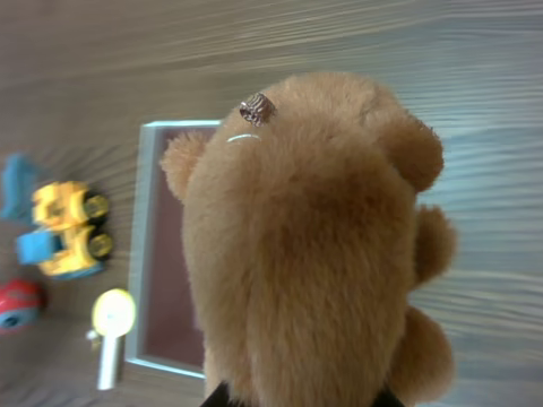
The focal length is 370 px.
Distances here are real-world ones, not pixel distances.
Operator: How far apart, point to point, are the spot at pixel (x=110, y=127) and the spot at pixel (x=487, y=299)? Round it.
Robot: 43 centimeters.
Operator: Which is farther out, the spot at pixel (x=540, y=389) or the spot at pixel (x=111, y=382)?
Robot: The spot at pixel (x=111, y=382).
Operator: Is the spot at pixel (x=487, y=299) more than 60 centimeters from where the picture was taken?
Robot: No.
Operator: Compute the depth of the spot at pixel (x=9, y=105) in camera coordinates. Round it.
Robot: 50 centimeters.
